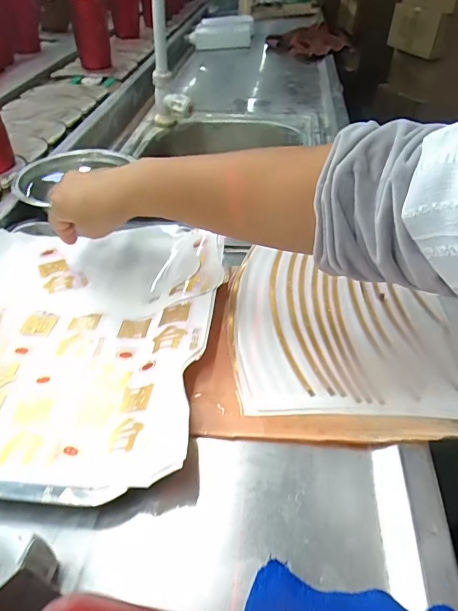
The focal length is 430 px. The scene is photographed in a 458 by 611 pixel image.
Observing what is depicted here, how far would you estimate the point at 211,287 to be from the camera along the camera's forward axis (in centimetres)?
43.3

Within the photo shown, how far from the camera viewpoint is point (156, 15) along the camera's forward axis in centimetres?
73.4

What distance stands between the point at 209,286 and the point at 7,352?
0.662 feet

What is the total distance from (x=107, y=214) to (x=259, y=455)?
0.831ft

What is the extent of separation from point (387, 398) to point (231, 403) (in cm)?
12.9

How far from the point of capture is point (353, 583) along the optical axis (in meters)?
0.265

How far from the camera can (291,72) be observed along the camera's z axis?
1261 millimetres

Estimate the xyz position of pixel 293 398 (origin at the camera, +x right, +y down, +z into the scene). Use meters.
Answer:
(0.054, 0.078, 0.357)

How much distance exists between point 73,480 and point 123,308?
0.186 meters

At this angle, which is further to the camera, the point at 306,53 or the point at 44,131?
the point at 306,53

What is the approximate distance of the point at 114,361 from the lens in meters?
0.394

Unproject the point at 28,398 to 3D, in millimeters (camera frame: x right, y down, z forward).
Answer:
(-172, 80, 370)

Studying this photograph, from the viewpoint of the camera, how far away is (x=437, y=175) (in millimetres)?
230

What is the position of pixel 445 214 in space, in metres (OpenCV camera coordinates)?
(0.118, -0.049, 0.230)

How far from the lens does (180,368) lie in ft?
1.185

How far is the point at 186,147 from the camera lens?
2.994 feet

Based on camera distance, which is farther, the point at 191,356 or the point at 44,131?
the point at 44,131

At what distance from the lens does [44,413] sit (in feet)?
1.171

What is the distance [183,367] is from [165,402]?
37mm

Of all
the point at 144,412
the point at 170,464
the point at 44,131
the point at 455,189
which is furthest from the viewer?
the point at 44,131

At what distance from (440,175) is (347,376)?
19.2 cm

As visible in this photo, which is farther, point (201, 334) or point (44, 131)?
point (44, 131)

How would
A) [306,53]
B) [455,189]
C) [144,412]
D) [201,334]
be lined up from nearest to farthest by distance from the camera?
[455,189] < [144,412] < [201,334] < [306,53]
